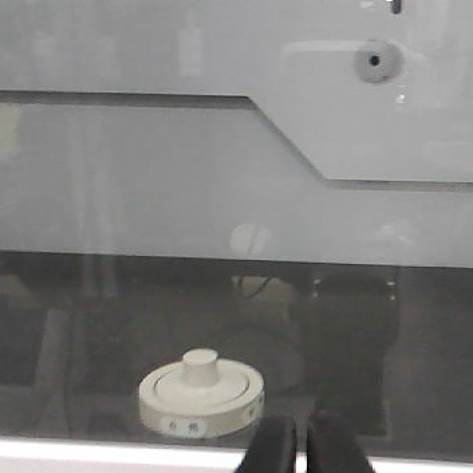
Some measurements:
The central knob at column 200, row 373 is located 31.9 cm from the end effector's fingertips.
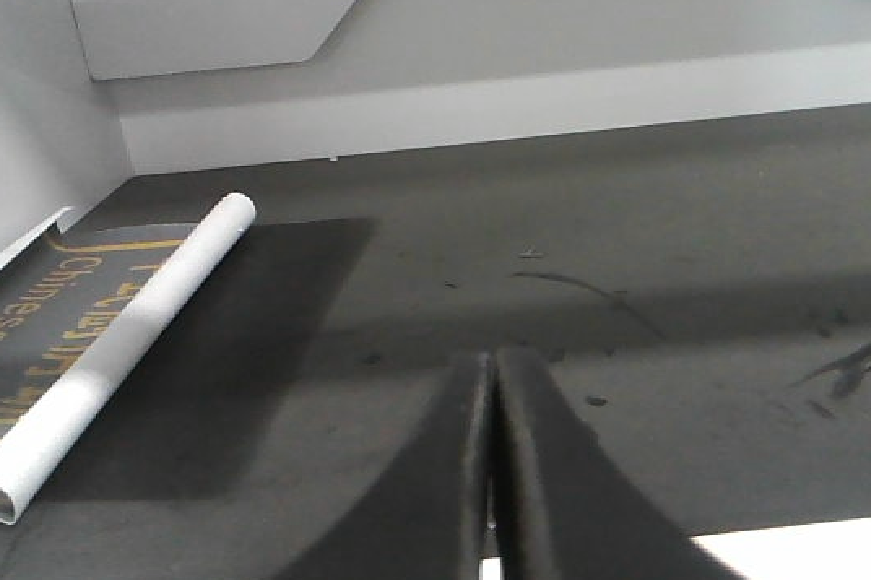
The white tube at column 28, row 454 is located 40.5 cm from the end effector's fingertips.
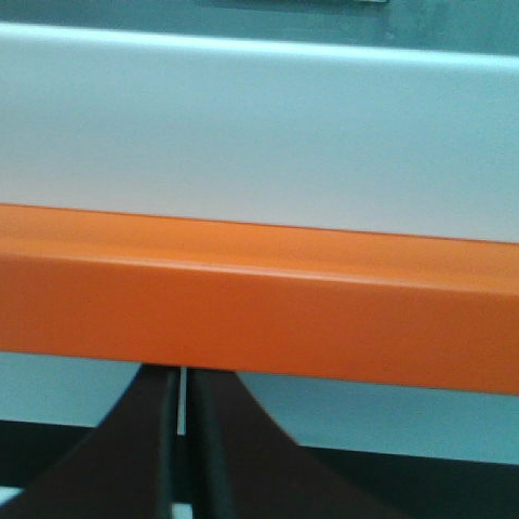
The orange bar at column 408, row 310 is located 5.0 cm from the end effector's fingertips.
